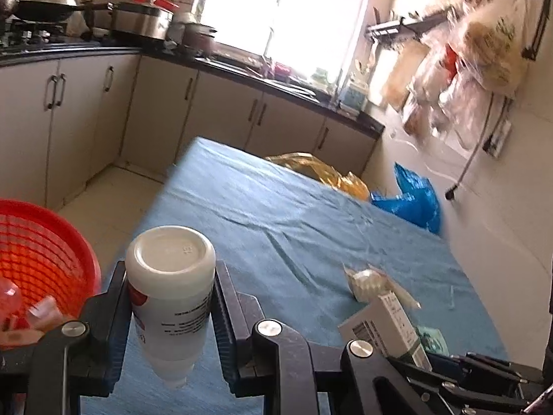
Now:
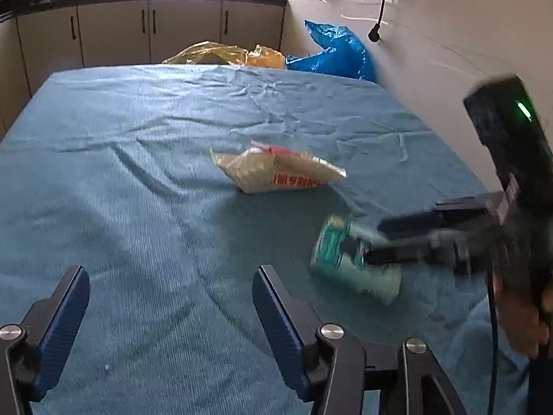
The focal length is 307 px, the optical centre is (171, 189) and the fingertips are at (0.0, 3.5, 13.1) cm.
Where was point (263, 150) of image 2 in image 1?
[380, 274]
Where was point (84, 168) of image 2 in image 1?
[245, 241]
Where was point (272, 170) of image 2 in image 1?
[382, 290]
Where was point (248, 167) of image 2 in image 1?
[369, 283]
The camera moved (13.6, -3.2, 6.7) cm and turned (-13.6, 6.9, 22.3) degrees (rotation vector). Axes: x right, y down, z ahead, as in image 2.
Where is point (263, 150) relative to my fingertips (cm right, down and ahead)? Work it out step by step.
In image 1: (380, 274)
Lens distortion: too large to triangulate
Estimated depth ~ 25.7 cm
Right of the camera ~ 8.0 cm
Down from the camera ~ -3.4 cm
From the fingertips = (right, down, depth) - fingertips = (8.0, -3.4, 25.7) - (0.0, 3.5, 13.1) = (8.0, -6.9, 12.6) cm
Between the fingers? no
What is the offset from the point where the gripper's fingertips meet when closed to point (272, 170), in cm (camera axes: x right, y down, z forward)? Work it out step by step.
In image 1: (382, 290)
Lens distortion: too large to triangulate
Estimated depth ~ 25.7 cm
Right of the camera ~ 8.8 cm
Down from the camera ~ -1.7 cm
From the fingertips = (right, down, depth) - fingertips = (8.8, -1.7, 25.7) - (0.0, 3.5, 13.1) = (8.8, -5.2, 12.6) cm
Between the fingers? no
